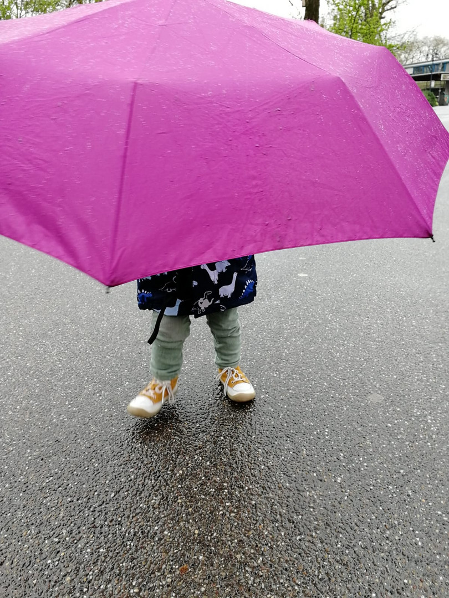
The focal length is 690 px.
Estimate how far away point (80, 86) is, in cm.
104.6
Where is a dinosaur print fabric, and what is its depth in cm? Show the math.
Pixel: (204, 288)
Edge pixels: (137, 299), (256, 278)
Apparent size = √((256 − 137)² + (299 − 278)²) = 121 px
True size ≈ 26.5 cm
Depth = focal length × true size ÷ apparent size = 690 × 26.5 ÷ 121 = 151.1 cm
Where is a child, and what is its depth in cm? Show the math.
Pixel: (175, 326)
Edge pixels: (151, 417), (224, 260)
Apparent size = √((224 − 151)² + (417 − 260)²) = 173 px
True size ≈ 39.2 cm
Depth = focal length × true size ÷ apparent size = 690 × 39.2 ÷ 173 = 156.3 cm
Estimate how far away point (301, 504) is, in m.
1.42
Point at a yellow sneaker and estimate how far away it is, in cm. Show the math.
Pixel: (153, 397)
Edge pixels: (131, 413), (177, 380)
Apparent size = √((177 − 131)² + (413 − 380)²) = 57 px
True size ≈ 13.6 cm
Depth = focal length × true size ÷ apparent size = 690 × 13.6 ÷ 57 = 164.6 cm
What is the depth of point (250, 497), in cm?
143.7
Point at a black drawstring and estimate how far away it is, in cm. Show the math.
Pixel: (178, 293)
Edge pixels: (148, 343), (191, 268)
Apparent size = √((191 − 148)² + (343 − 268)²) = 86 px
True size ≈ 18.4 cm
Depth = focal length × true size ÷ apparent size = 690 × 18.4 ÷ 86 = 147.6 cm
